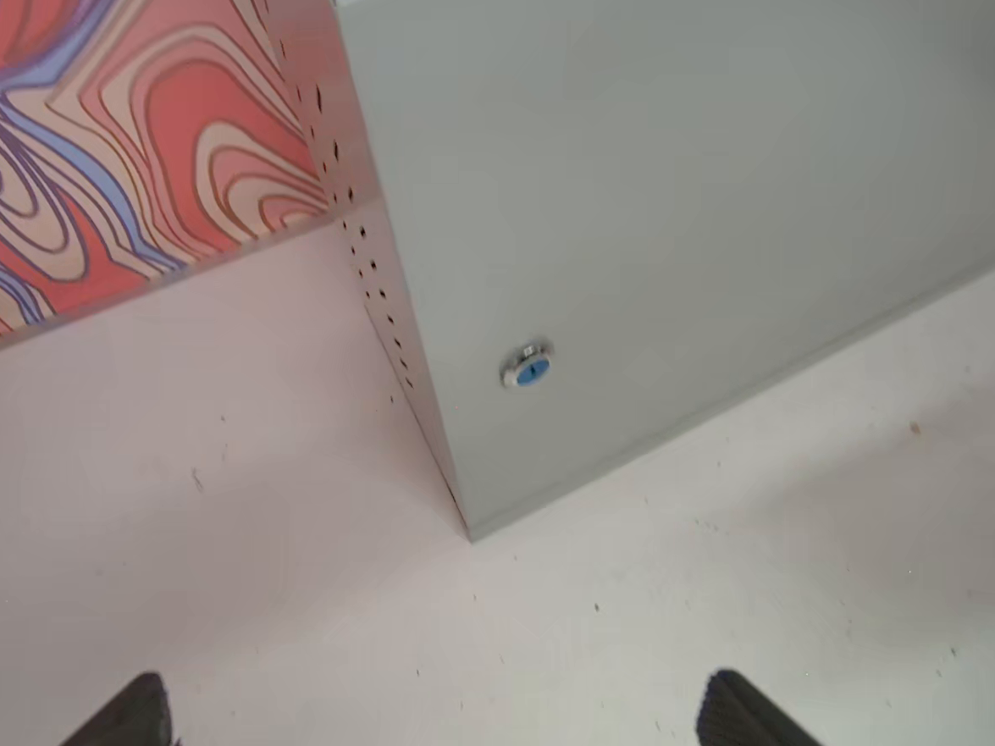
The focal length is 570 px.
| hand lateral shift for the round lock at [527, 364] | Right: 1.6 in. |
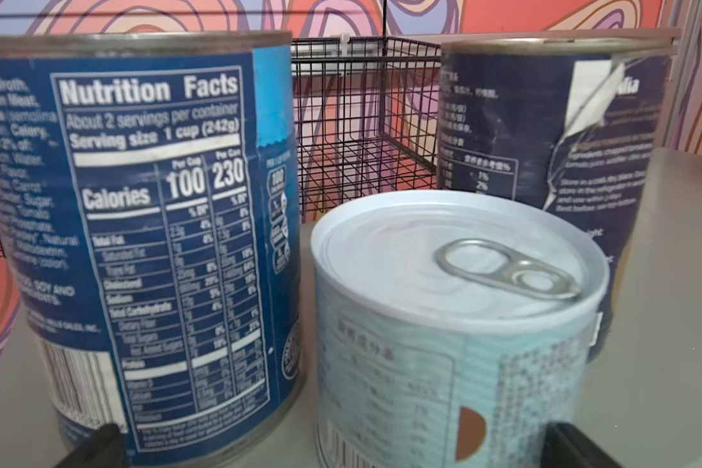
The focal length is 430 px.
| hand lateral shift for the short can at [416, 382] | Right: 0.7 in. |
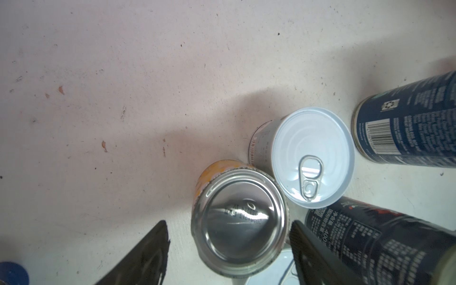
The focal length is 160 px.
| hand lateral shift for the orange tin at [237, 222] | Right: 0.2 in. |
